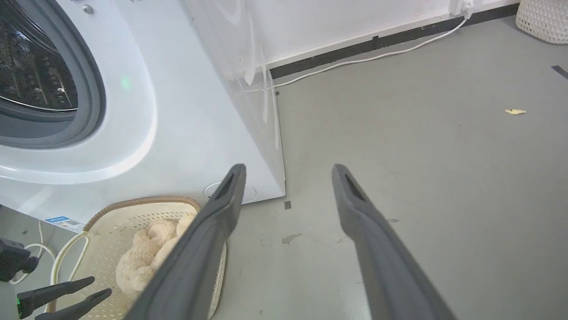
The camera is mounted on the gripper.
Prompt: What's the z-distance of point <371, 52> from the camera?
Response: Around 790 millimetres.

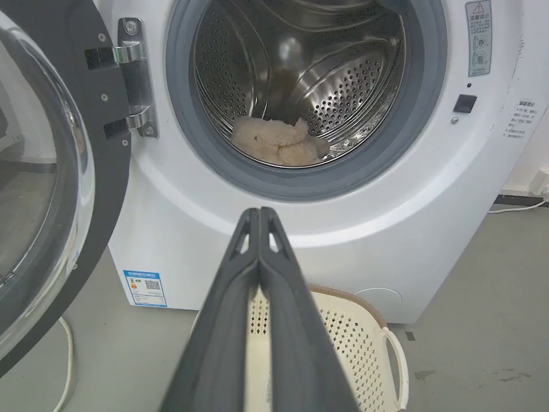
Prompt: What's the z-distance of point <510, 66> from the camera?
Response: Around 311 millimetres.

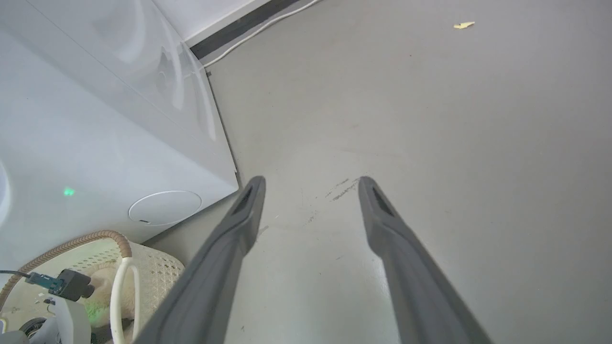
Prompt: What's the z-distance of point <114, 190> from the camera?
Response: Around 323 millimetres.

